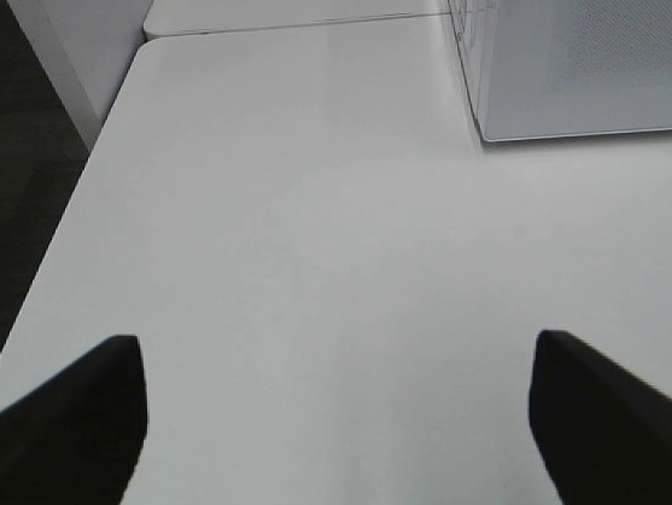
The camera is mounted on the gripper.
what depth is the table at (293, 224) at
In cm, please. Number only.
48.1
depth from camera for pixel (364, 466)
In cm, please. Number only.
35.3
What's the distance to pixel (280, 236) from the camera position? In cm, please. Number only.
47.4
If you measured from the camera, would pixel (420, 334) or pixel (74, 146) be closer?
pixel (420, 334)
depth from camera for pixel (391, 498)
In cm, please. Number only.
34.0
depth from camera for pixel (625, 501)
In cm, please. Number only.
9.0
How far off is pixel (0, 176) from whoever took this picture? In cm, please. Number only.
156.9
